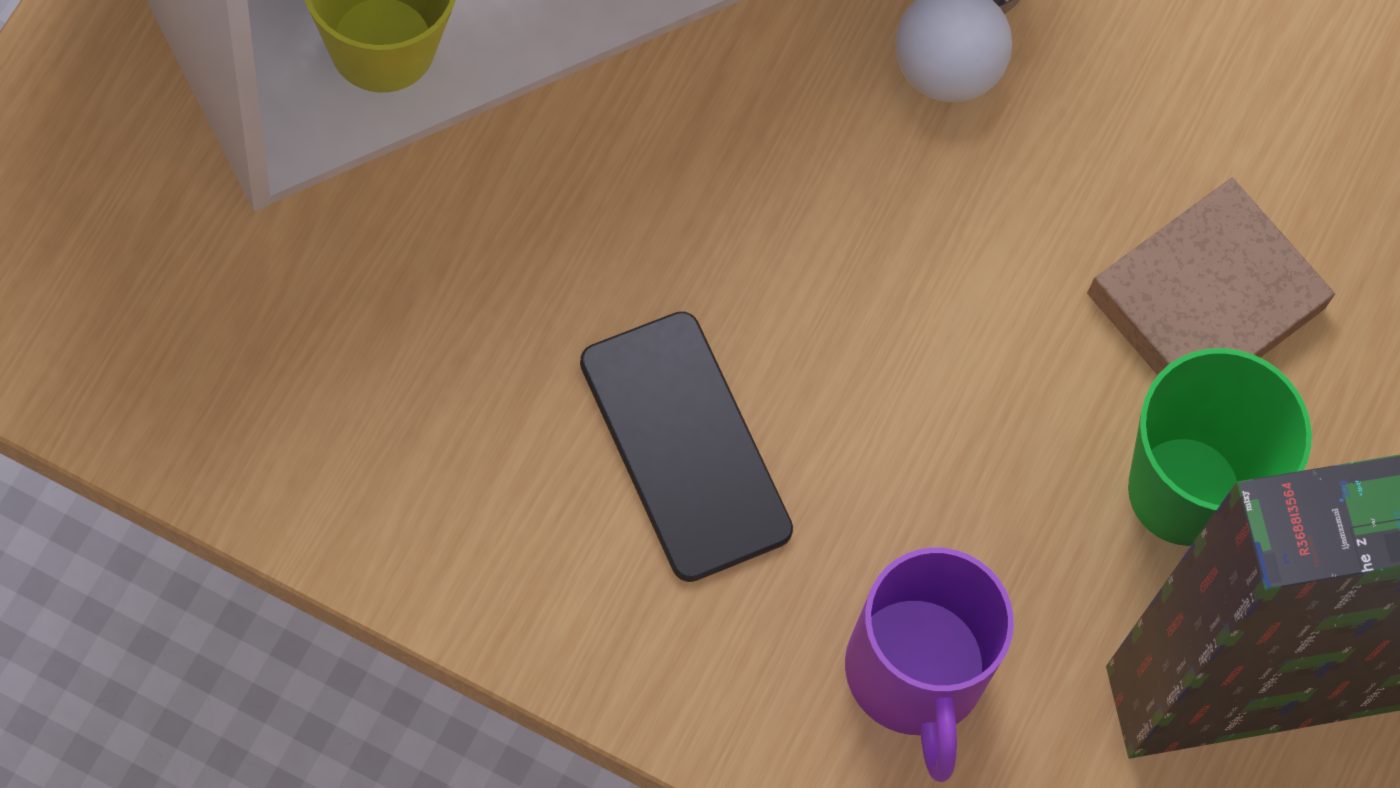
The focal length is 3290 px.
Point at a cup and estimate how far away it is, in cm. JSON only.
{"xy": [1212, 438], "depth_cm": 183.1}
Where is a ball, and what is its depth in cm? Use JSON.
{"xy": [953, 47], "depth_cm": 184.8}
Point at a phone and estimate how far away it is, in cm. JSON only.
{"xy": [686, 446], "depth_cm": 181.1}
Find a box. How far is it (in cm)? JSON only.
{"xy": [1211, 283], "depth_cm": 185.0}
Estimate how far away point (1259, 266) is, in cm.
185.6
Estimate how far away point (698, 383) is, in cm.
182.4
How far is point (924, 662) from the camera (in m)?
1.78
